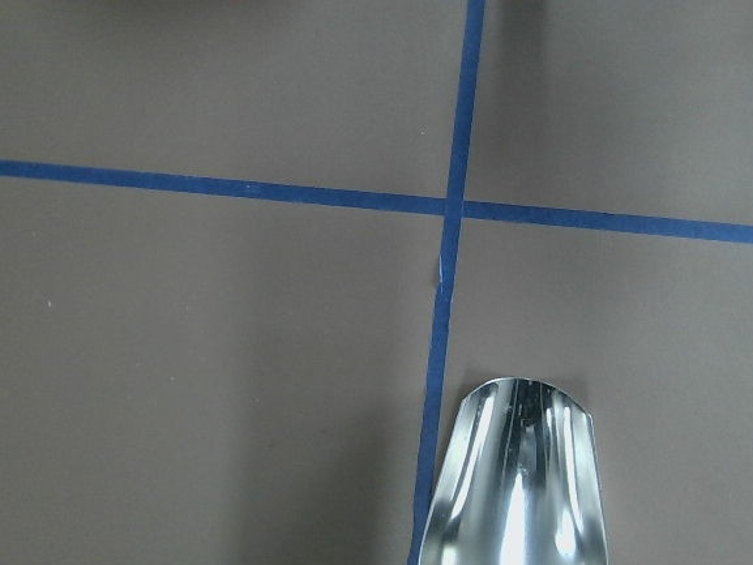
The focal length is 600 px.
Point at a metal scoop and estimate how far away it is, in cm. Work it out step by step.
Location: (514, 535)
Edge pixels: (432, 502), (600, 502)
Apparent span = 600 - 432 = 168 px
True span ~ 9.2 cm
Distance from the camera = focal length * true span / apparent span = 600 * 9.2 / 168 = 32.9 cm
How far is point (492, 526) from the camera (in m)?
0.331
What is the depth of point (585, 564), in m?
0.325
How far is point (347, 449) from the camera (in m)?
0.355
